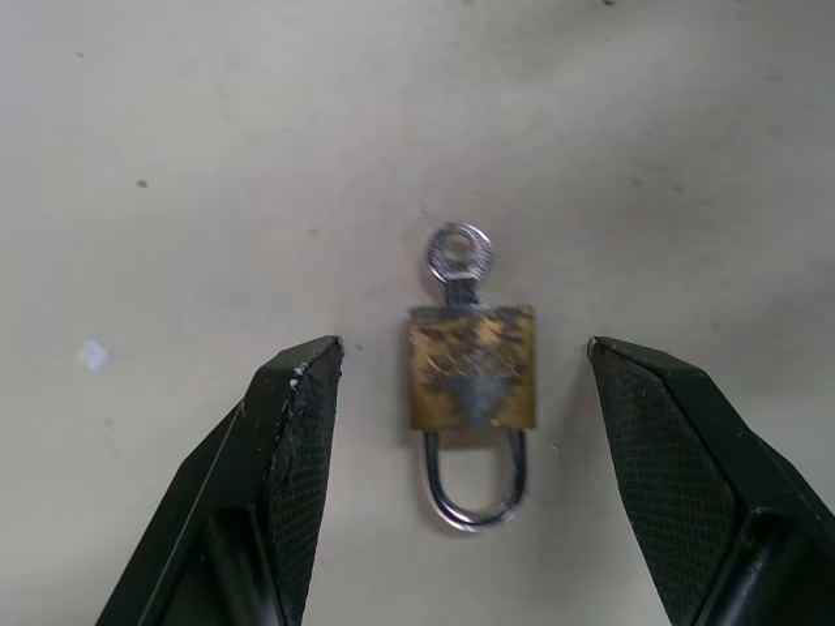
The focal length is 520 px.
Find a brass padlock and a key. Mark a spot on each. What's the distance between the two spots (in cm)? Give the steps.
Brass padlock: at (470, 368), depth ≈ 9.6 cm
Key: at (458, 256), depth ≈ 10.2 cm
Offset across the image ≈ 2.2 cm
Depth offset = 10.2 − 9.6 = 0.6 cm
Total distance = √(offset across the image² + depth offset²) = √(2.2² + 0.6²) = 2.3 cm
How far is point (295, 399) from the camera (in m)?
0.08
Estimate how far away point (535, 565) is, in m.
0.10
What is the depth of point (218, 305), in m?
0.11
